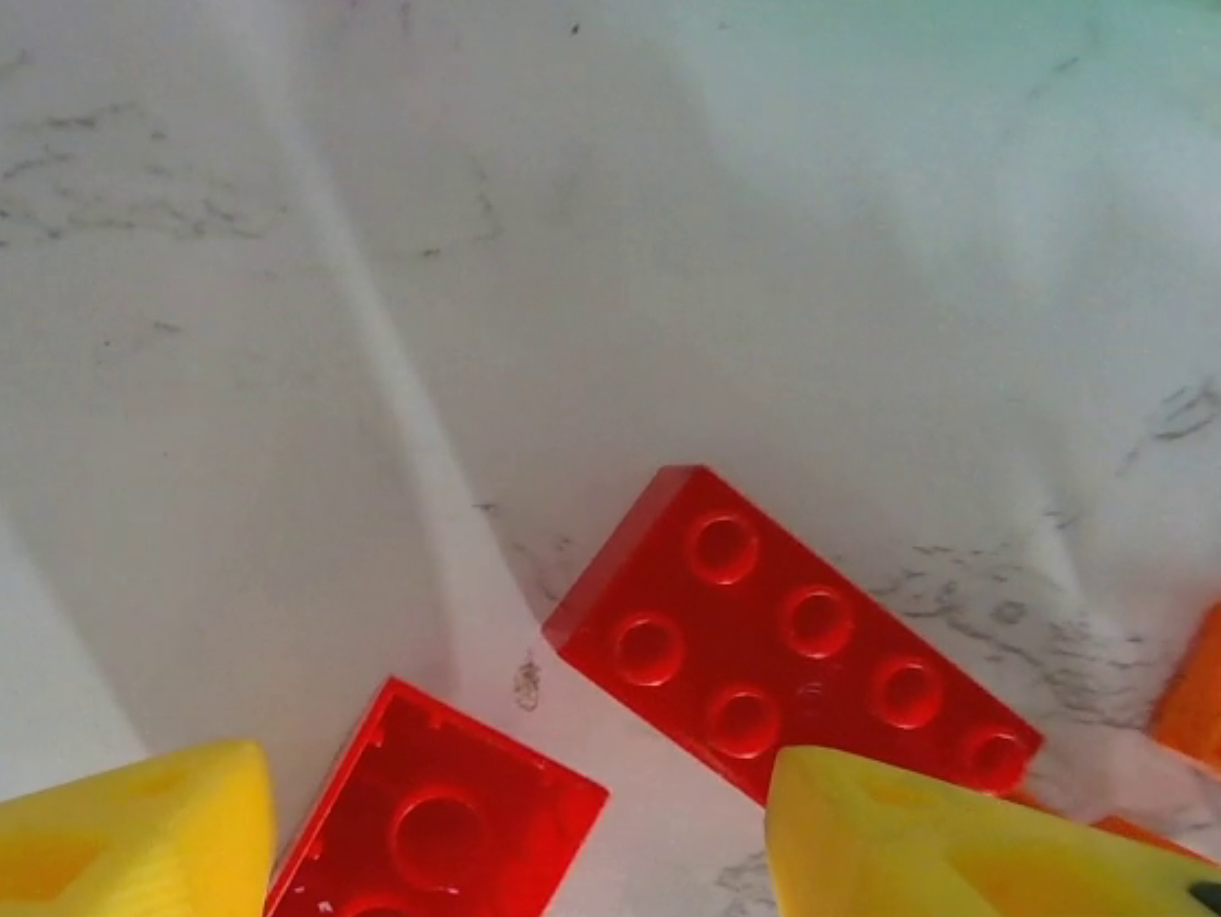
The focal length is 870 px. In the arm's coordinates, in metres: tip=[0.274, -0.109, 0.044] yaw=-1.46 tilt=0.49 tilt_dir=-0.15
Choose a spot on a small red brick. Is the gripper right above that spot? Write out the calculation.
Small red brick: at (417, 887)
Going straight down, the gripper lands at: (507, 749)
Offset right in the image ~ -0.011 m
Offset up in the image ~ -0.018 m
Image right, in the arm's axes = (cos(yaw), sin(yaw)) = (cos(-1.46), sin(-1.46)) = (0.111, -0.994)
Image up, in the arm's axes = (-sin(yaw), cos(yaw)) = (0.994, 0.111)
Move = offset right * image right + offset up * image up = -0.011 * (0.111, -0.994) + (-0.018) * (0.994, 0.111) = (-0.019, 0.009) m
New position = tip + move = (0.274, -0.109) + (-0.019, 0.009) = (0.255, -0.100) m
Distance to move = sqrt((-0.019)**2 + 0.009**2) = 0.021 m
Lined up (within 0.02 m)? 0.021 >= 0.02, so no
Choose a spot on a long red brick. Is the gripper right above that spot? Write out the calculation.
Long red brick: at (792, 646)
Going straight down, the gripper lands at: (507, 749)
Offset right in the image ~ 0.037 m
Offset up in the image ~ 0.012 m
Image right, in the arm's axes = (cos(yaw), sin(yaw)) = (cos(-1.46), sin(-1.46)) = (0.111, -0.994)
Image up, in the arm's axes = (-sin(yaw), cos(yaw)) = (0.994, 0.111)
Move = offset right * image right + offset up * image up = 0.037 * (0.111, -0.994) + 0.012 * (0.994, 0.111) = (0.016, -0.035) m
New position = tip + move = (0.274, -0.109) + (0.016, -0.035) = (0.290, -0.144) m
Distance to move = sqrt(0.016**2 + (-0.035)**2) = 0.038 m
Lined up (within 0.02 m)? 0.038 >= 0.02, so no
